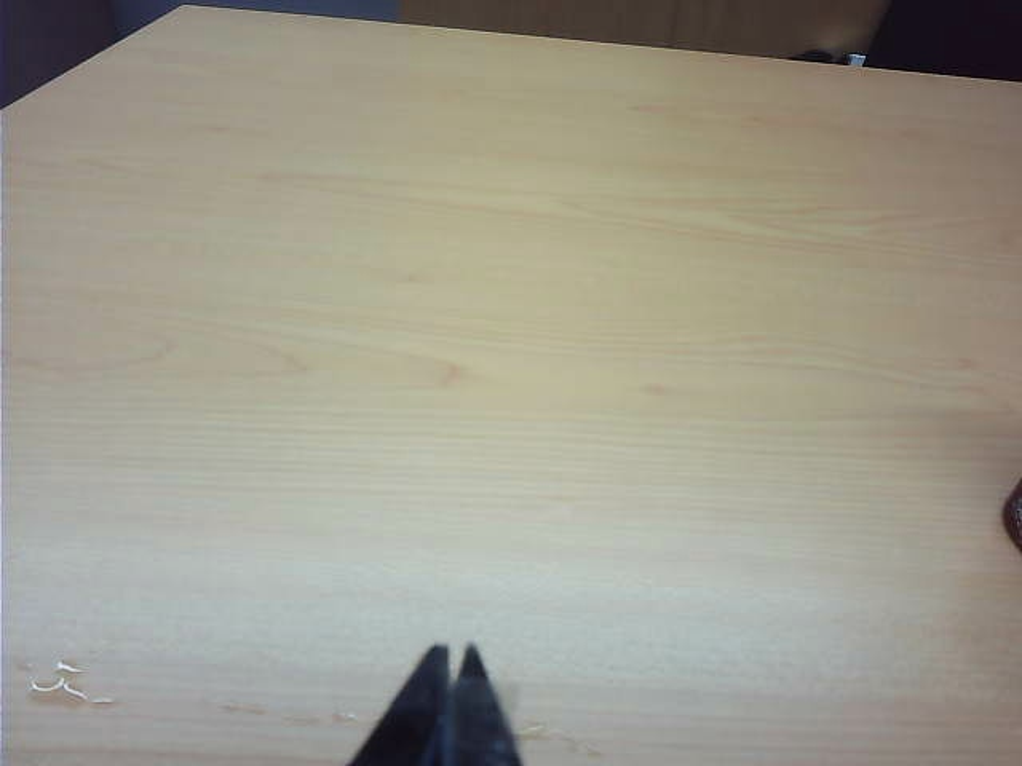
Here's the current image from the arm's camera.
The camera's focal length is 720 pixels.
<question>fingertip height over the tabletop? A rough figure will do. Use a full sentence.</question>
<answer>The fingertips are 118 mm off the tabletop.</answer>
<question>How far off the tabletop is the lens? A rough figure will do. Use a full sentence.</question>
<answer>The lens's height over the tabletop is 207 mm.</answer>
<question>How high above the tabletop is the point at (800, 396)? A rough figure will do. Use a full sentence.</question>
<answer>The point at (800, 396) is 0 mm above the tabletop.</answer>
